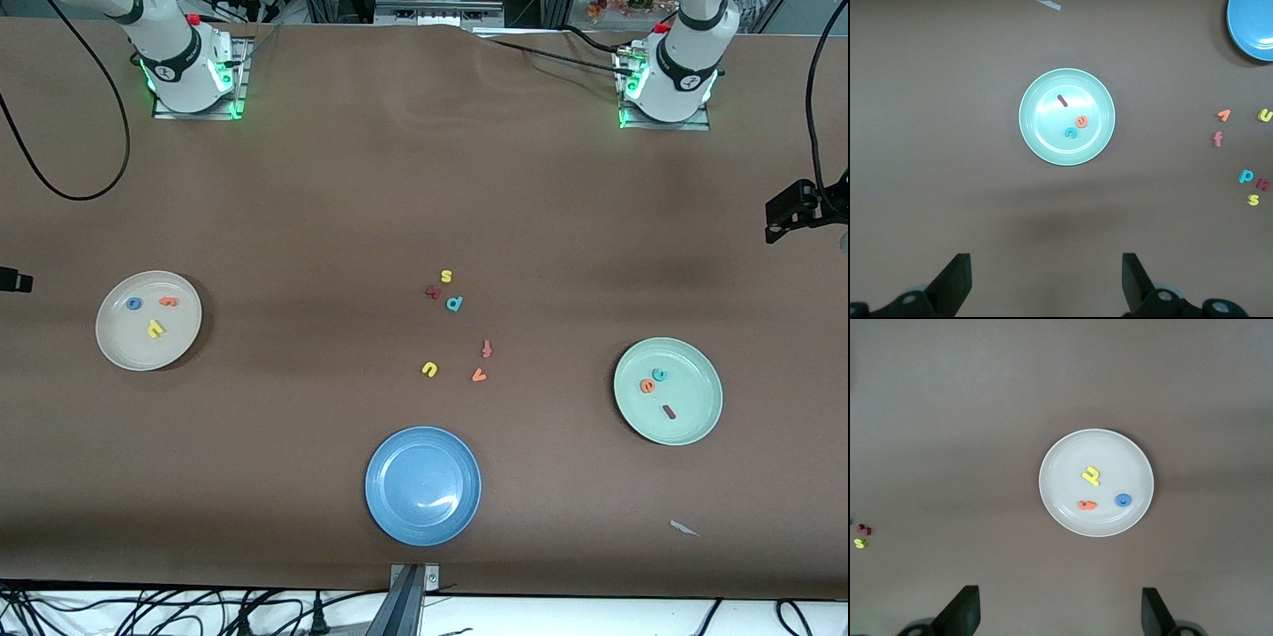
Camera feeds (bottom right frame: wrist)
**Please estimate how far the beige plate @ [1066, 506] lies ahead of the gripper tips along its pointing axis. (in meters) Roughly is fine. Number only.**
0.36

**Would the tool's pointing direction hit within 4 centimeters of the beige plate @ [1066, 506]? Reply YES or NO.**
YES.

